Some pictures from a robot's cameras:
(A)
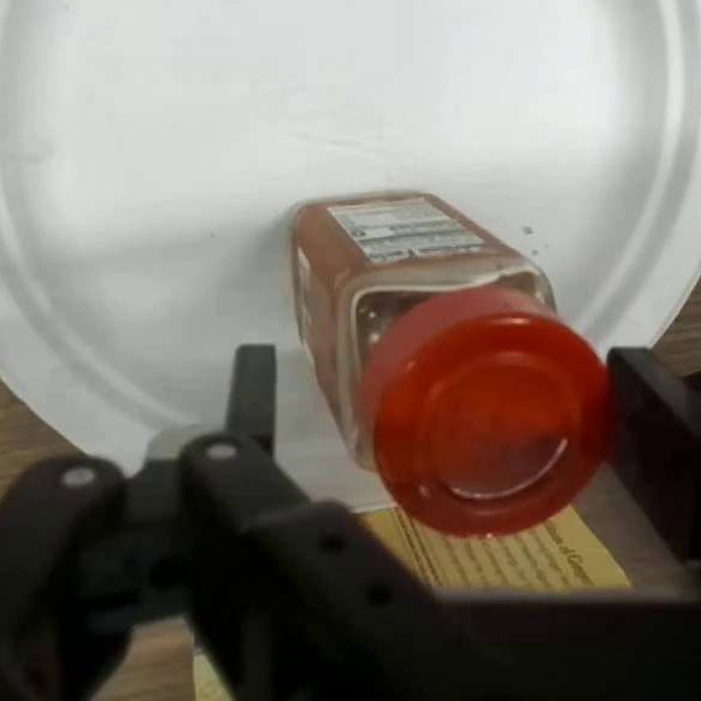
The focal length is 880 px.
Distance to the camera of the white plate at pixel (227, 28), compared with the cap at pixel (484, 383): farther.
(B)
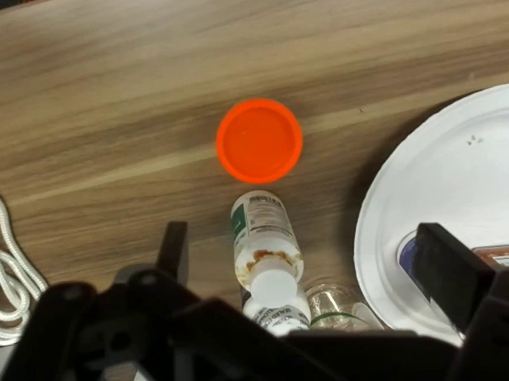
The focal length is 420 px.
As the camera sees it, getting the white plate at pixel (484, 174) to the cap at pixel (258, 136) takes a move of 173 millimeters to the left, 22 millimeters up and 63 millimeters back.
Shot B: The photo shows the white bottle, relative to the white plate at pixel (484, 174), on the left.
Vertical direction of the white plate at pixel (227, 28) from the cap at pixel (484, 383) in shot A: up
